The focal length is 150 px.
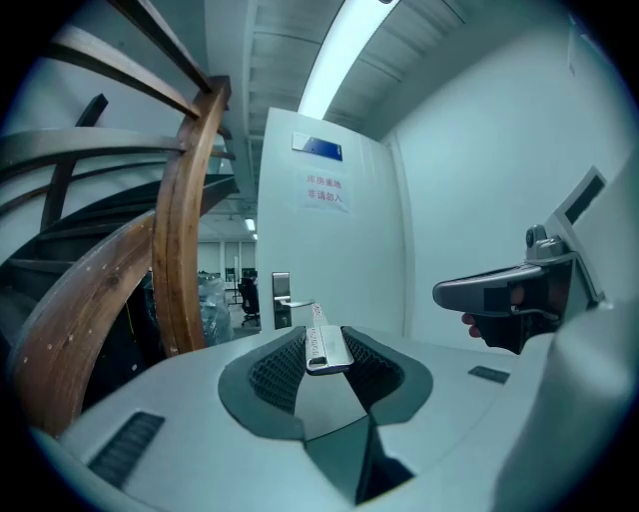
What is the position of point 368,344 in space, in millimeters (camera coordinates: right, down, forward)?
(24, 45, 67)

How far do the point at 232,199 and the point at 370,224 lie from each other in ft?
8.517

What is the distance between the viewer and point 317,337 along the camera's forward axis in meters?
0.094

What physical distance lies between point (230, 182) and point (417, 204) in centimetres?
194.2

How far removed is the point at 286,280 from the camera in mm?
594

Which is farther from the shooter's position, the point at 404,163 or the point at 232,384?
the point at 404,163

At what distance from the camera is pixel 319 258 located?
2.179 ft

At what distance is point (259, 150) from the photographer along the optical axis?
4.642 ft

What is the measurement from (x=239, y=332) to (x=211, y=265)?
161.5cm

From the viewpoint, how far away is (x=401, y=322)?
0.889 meters

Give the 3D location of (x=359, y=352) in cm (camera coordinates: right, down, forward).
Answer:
(2.0, 5.1, 7.0)

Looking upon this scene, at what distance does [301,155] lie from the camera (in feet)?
2.108

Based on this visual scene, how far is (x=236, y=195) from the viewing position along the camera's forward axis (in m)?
2.260

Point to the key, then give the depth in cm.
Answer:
[326, 348], 8.1 cm

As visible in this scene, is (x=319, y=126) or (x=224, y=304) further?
(x=224, y=304)

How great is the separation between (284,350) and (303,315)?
599 mm

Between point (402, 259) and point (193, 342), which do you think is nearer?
point (193, 342)

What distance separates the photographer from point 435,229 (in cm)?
71.3
